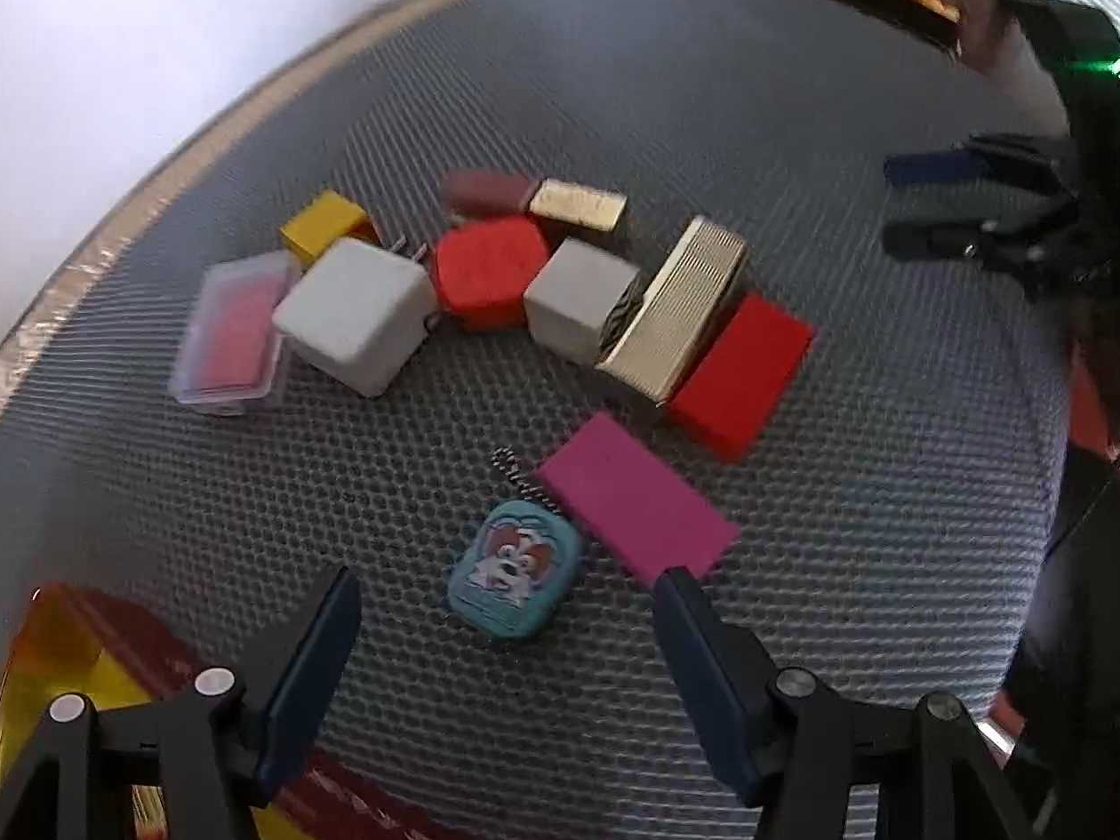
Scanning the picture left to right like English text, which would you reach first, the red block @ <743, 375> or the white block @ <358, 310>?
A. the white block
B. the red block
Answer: A
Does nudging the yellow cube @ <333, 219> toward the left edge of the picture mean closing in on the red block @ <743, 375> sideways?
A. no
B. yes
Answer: A
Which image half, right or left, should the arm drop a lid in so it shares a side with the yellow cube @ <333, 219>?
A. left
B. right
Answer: A
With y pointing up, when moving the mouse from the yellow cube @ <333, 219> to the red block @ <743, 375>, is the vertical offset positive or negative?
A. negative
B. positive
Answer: A
